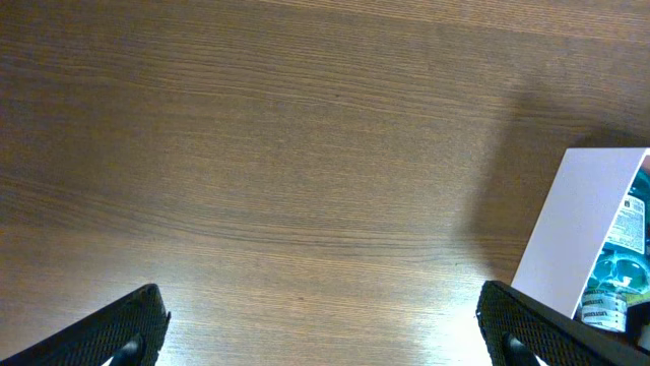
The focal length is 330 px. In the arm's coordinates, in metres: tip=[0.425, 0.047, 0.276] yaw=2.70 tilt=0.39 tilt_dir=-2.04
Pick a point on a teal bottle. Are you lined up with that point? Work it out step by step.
Teal bottle: at (620, 278)
Where the gripper would land: (323, 195)
Error right in the picture ≈ 0.283 m
Error up in the picture ≈ -0.069 m
Picture right, in the arm's axes = (cos(yaw), sin(yaw)) = (cos(2.70), sin(2.70)) = (-0.904, 0.427)
Picture up, in the arm's axes = (-sin(yaw), cos(yaw)) = (-0.427, -0.904)
Move = error right × picture right + error up × picture up = 0.283 × (-0.904, 0.427) + (-0.069) × (-0.427, -0.904) = (-0.226, 0.183) m
New position = tip + move = (0.425, 0.047) + (-0.226, 0.183) = (0.199, 0.230) m
Distance to move = √((-0.226)² + 0.183²) = 0.291 m
Lined up (within 0.02 m)? 0.291 ≥ 0.02, so no
